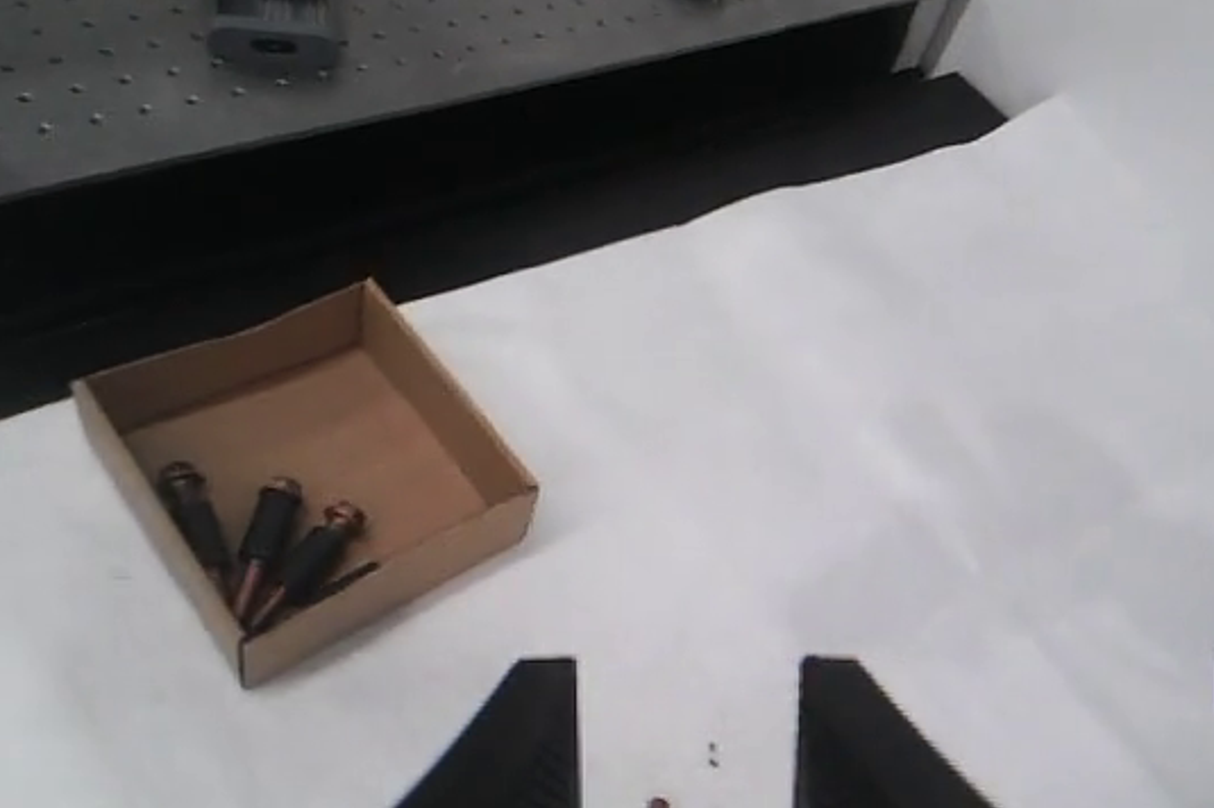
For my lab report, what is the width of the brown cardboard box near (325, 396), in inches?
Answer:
6.0in
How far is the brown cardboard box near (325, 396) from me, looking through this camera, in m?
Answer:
0.577m
